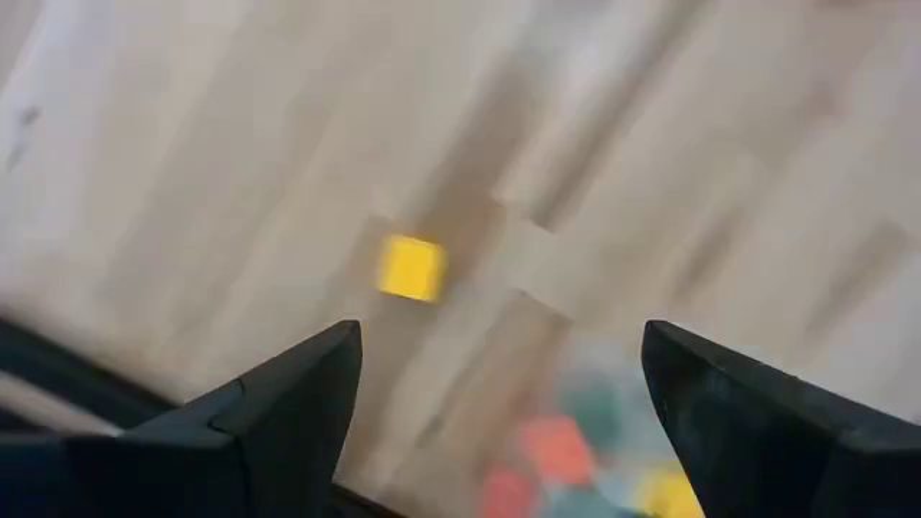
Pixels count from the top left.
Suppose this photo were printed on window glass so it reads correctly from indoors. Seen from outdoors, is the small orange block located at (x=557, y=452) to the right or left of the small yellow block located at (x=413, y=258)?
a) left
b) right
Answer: a
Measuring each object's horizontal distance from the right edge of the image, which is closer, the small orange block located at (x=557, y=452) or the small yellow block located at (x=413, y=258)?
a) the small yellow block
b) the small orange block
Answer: b
